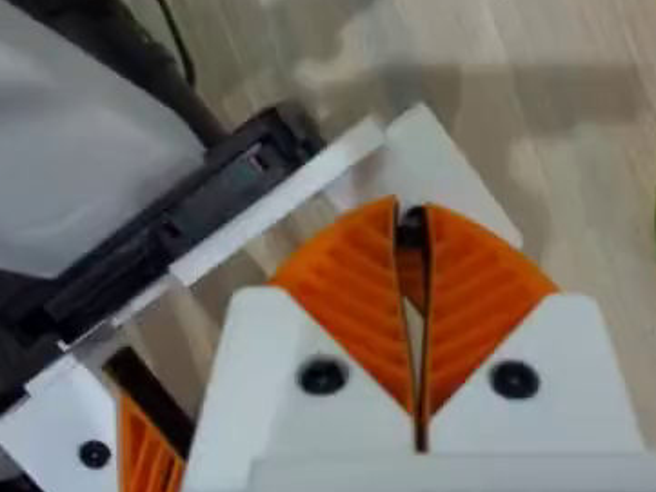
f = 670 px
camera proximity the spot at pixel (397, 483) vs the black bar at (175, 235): the spot at pixel (397, 483)
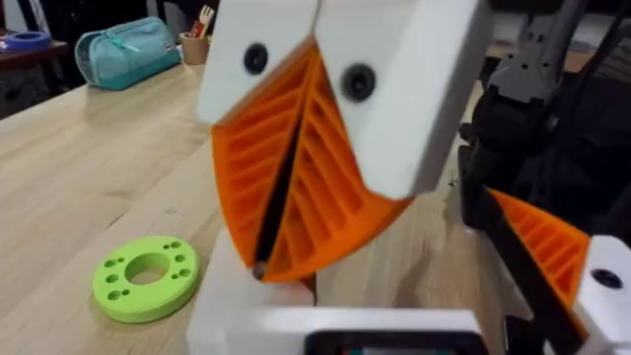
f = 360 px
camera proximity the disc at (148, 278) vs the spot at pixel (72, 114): the disc at (148, 278)
